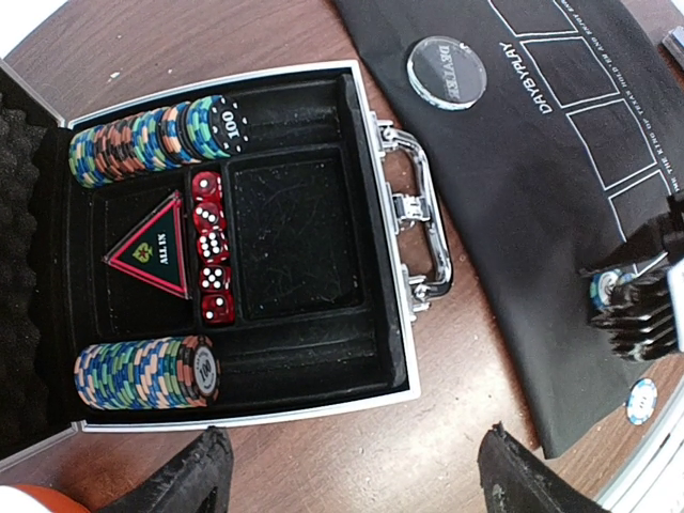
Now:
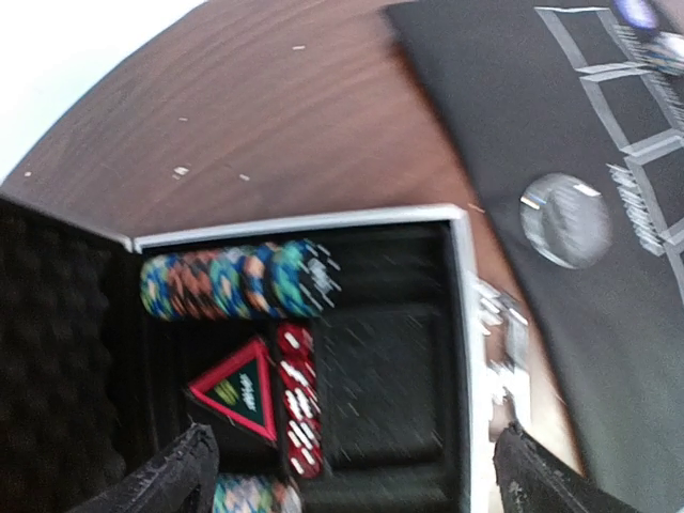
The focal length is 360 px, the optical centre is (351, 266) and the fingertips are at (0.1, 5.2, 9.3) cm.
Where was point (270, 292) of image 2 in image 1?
[184, 134]
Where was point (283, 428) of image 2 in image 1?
[196, 276]
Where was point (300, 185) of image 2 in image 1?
[219, 69]
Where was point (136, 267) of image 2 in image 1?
[66, 139]
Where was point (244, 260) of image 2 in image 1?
[162, 112]
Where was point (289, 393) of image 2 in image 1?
[202, 240]
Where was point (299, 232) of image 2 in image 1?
[211, 87]
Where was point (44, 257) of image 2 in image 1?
out of view
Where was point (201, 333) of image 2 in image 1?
[123, 201]
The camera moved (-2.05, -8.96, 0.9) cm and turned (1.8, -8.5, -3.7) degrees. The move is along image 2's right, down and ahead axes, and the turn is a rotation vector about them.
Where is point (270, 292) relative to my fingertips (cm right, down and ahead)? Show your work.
In image 1: (184, 134)
Lens distortion: too large to triangulate
Depth by eye ~ 18.8 cm
Right of the camera ~ -4.4 cm
Down from the camera ~ 1.4 cm
From the fingertips = (right, down, depth) - fingertips = (-4.4, 1.4, 18.8) - (0.1, 5.2, 9.3) = (-4.5, -3.8, 9.5) cm
Would closing now pinch that exact spot? no
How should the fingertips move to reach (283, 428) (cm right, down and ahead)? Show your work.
In image 1: (196, 276)
Lens distortion: too large to triangulate
Depth by eye ~ 19.6 cm
Right of the camera ~ -4.0 cm
Down from the camera ~ 9.6 cm
From the fingertips = (right, down, depth) - fingertips = (-4.0, 9.6, 19.6) - (0.1, 5.2, 9.3) = (-4.1, 4.4, 10.3) cm
Would closing now pinch that exact spot? no
